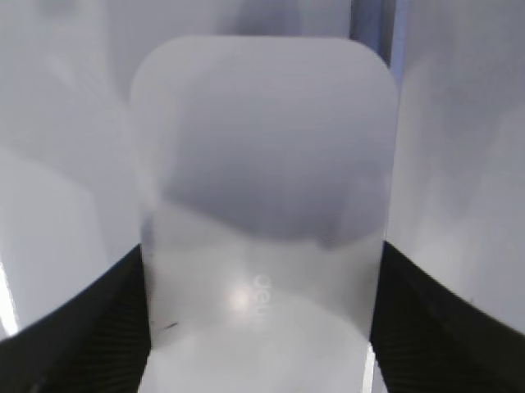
The Euclidean distance from the gripper fingertips to the eraser seen at [262, 187] is 0.035 m.
